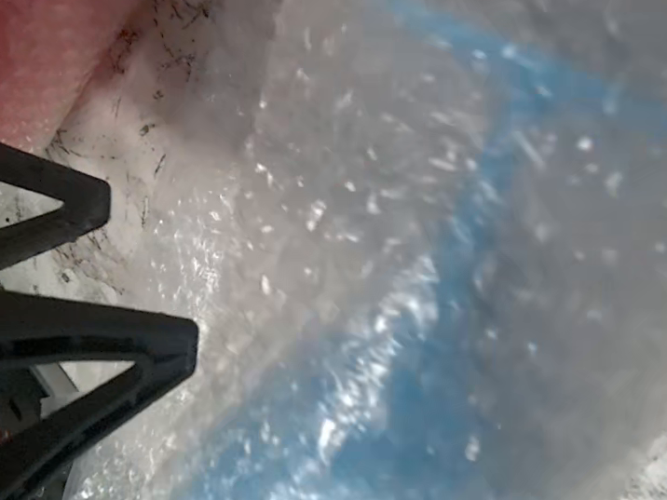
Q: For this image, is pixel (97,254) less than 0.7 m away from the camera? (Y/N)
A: Y
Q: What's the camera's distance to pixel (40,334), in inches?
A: 5.0 in
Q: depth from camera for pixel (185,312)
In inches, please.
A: 10.3 in
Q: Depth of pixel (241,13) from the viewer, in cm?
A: 22.8 cm
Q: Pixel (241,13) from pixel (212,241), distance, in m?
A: 0.081 m
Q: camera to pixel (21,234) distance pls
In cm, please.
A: 19.3 cm
